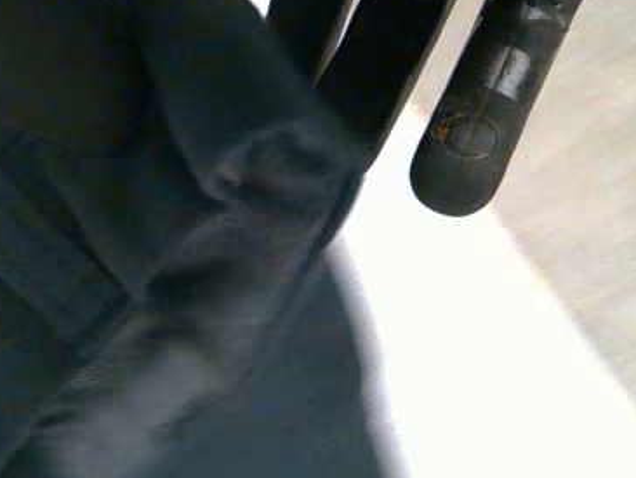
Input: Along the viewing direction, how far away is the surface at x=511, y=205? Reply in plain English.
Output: From where the picture was taken, the surface at x=511, y=205 is about 65.1 cm away.
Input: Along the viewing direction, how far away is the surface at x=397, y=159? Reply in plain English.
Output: From where the picture was taken, the surface at x=397, y=159 is about 63.5 cm away.
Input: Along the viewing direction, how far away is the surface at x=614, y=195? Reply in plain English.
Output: From where the picture was taken, the surface at x=614, y=195 is about 61.2 cm away.
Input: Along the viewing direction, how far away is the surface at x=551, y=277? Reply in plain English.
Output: From where the picture was taken, the surface at x=551, y=277 is about 65.3 cm away.
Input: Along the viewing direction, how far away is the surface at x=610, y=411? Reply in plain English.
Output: From where the picture was taken, the surface at x=610, y=411 is about 66.3 cm away.
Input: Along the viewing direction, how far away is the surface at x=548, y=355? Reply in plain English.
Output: From where the picture was taken, the surface at x=548, y=355 is about 64.7 cm away.
